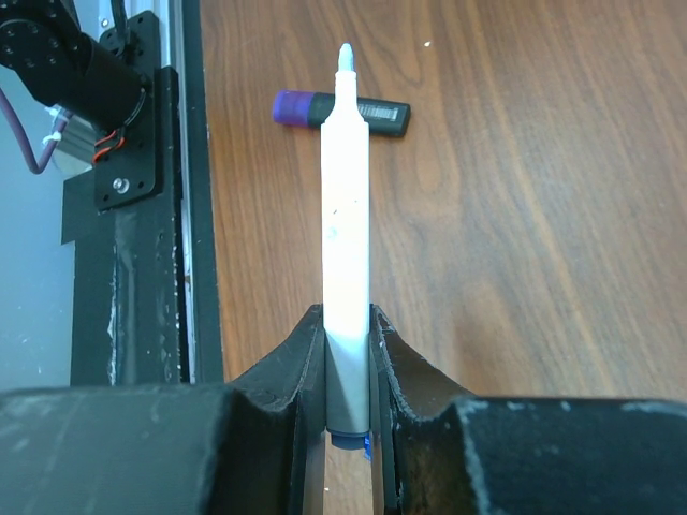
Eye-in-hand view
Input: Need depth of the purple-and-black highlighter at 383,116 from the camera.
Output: Depth: 29.0 centimetres.
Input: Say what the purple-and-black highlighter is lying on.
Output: The brown wood-grain surface.
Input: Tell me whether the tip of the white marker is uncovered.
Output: Yes, it's uncovered.
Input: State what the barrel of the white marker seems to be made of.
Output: It seems to be made of plastic.
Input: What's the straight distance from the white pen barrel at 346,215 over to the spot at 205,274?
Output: About 25.0 centimetres, straight-line.
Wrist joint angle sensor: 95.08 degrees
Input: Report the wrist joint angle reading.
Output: The wrist joint angle reads 95.08 degrees.
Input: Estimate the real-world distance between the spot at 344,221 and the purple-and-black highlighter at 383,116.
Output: The distance is about 20.1 centimetres.
